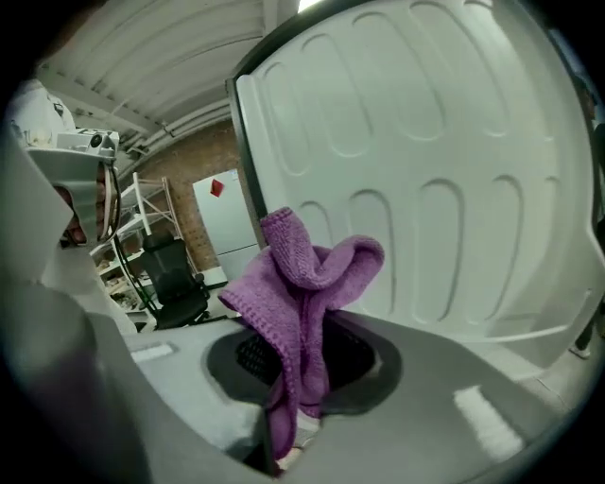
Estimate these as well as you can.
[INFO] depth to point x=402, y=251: 11.2cm.
